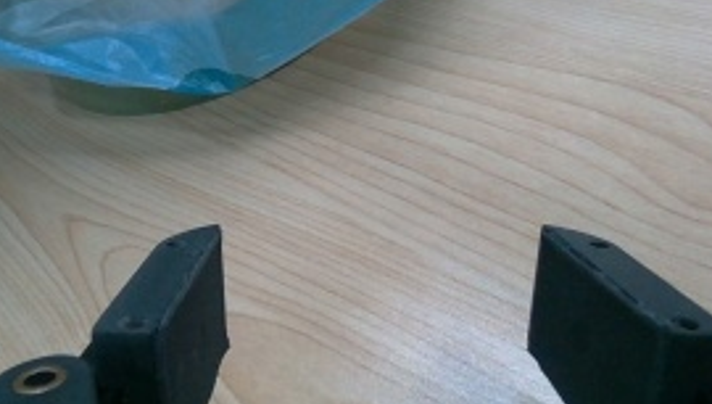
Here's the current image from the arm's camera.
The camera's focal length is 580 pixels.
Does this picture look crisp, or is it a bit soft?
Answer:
A bit soft and grainy
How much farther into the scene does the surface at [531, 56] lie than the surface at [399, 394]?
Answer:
7.1 cm farther.
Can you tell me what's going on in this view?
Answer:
Two dark gripper fingers are held apart over a surface with a light wood grain. Beyond them, at the upper left, something covered in thin blue plastic extends out of view.
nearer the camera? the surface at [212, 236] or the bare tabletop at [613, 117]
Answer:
the surface at [212, 236]
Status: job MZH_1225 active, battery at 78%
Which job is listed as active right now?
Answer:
MZH_1225
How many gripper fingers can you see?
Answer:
Two
